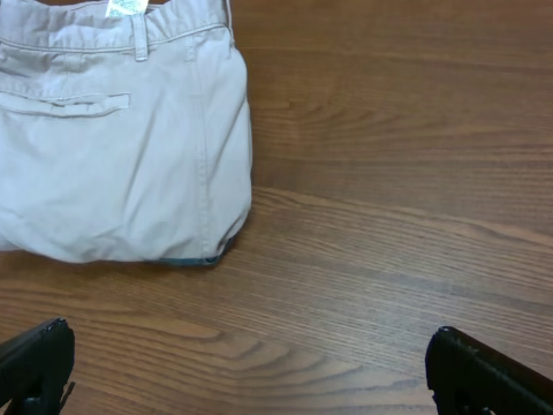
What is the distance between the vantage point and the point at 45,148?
0.313 m

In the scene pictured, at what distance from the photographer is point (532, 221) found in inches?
15.18

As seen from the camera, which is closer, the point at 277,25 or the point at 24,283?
the point at 24,283

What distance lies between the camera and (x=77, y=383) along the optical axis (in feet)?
1.142

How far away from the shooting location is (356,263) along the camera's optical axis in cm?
38.0

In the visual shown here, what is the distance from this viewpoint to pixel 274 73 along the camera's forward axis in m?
0.492

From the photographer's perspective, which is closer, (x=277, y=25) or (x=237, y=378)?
(x=237, y=378)

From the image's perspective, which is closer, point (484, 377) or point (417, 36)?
point (484, 377)

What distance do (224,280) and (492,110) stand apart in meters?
0.361

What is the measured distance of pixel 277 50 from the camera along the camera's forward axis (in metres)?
0.509

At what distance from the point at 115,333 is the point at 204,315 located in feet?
0.302

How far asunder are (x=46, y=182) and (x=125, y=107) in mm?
94

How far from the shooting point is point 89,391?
13.55 inches

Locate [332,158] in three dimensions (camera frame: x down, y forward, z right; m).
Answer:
(-0.056, 0.432, 0.063)

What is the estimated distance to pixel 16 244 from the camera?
0.305m

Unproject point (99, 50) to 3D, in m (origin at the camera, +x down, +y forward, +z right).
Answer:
(-0.152, 0.349, -0.171)

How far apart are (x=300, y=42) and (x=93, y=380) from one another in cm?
47.3
